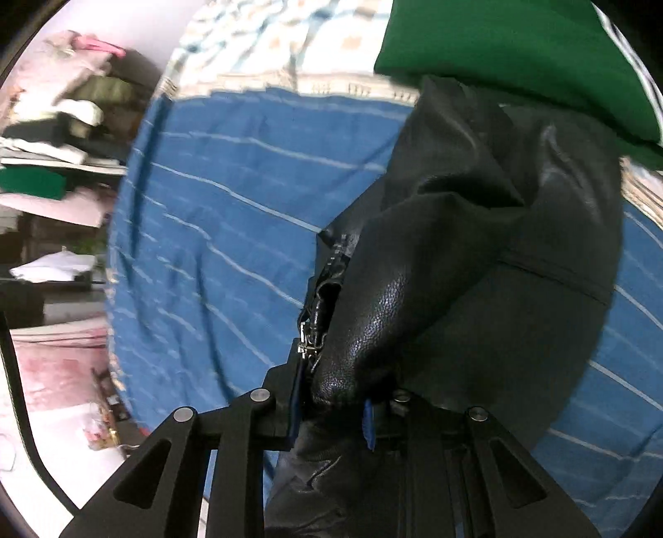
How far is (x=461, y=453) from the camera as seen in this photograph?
0.056m

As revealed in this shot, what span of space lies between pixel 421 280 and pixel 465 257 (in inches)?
0.73

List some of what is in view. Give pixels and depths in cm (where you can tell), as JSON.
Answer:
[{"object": "bedspread", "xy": [216, 232]}, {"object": "green garment", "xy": [518, 54]}, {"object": "patterned white sheet", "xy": [269, 38]}, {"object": "jacket", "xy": [476, 248], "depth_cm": 7.6}]

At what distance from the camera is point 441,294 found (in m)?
0.075

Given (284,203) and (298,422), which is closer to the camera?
(298,422)

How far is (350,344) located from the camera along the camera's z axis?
79 mm

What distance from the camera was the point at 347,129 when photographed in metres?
0.218

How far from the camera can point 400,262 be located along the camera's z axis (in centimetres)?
7.4

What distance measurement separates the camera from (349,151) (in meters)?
0.218

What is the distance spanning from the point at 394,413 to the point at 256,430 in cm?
4.3

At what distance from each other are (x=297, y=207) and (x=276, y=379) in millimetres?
189

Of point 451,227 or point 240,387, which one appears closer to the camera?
point 451,227

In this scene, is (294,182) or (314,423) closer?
(314,423)

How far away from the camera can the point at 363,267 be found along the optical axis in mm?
84

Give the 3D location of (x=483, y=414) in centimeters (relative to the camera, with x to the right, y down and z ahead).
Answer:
(4.8, 4.1, 6.2)

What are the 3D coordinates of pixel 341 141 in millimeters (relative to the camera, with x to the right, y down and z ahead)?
(11, -136, 221)

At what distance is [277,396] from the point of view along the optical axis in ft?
0.256
